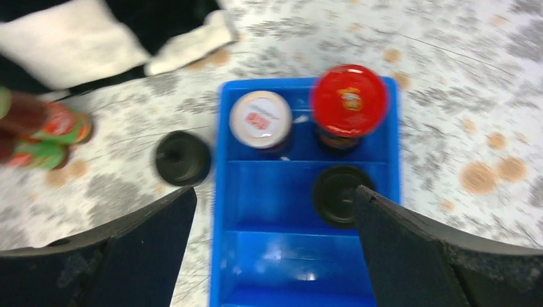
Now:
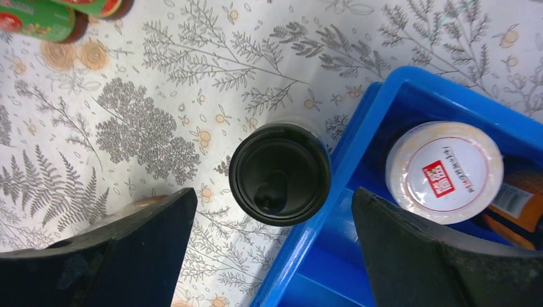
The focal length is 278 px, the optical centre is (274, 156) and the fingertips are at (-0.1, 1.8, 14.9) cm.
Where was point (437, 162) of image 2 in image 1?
[252, 113]
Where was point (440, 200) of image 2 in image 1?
[264, 130]
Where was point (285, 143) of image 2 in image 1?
[178, 139]
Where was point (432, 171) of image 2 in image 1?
[253, 119]
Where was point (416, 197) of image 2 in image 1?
[253, 135]
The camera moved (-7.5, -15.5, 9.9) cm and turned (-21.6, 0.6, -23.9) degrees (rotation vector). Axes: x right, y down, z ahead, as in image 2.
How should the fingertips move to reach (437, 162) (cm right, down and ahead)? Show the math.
In image 1: (252, 113)
Lens distortion: small
With the camera's turn undone = (252, 113) rotated by (21.6, -0.6, 23.9) degrees = (292, -11)
Shift in y = -11 - 162 = -173 px
Pixels from centre = -11 - 156 = -167 px
Depth = (focal length * move down - pixels from centre * move ahead) / shift = (278 * (-15.5) - (-167) * 9.9) / (-173) = (-4309 - (-1653.3)) / (-173) = -2655.7 / (-173) = 15.4 cm
Right of the camera: about 9.2 cm
Down from the camera: about 0.3 cm
Offset = (right, down, depth) - fingertips = (9.2, 0.3, 15.4) - (-0.1, 1.8, 14.9) = (9.3, -1.5, 0.5) cm
Is that point where the fingertips would close? no
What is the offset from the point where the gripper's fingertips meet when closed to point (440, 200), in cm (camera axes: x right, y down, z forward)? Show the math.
In image 1: (264, 130)
Lens distortion: small
With the camera's turn undone = (264, 130) rotated by (21.6, -0.6, 23.9) degrees = (296, 15)
Shift in y = 15 - 200 = -185 px
Pixels from centre = 15 - 156 = -141 px
Depth = (focal length * move down - pixels from centre * move ahead) / shift = (278 * (-15.5) - (-141) * 9.9) / (-185) = (-4309 - (-1395.9)) / (-185) = -2913.1 / (-185) = 15.7 cm
Right of the camera = (x - centre x) * depth / focal length = (440 - 274) * 15.7 / 278 = 9.4 cm
Down from the camera = (y - centre y) * depth / focal length = (200 - 156) * 15.7 / 278 = 2.5 cm
Offset = (right, down, depth) - fingertips = (9.4, 2.5, 15.7) - (-0.1, 1.8, 14.9) = (9.5, 0.7, 0.8) cm
Is that point where the fingertips would close? no
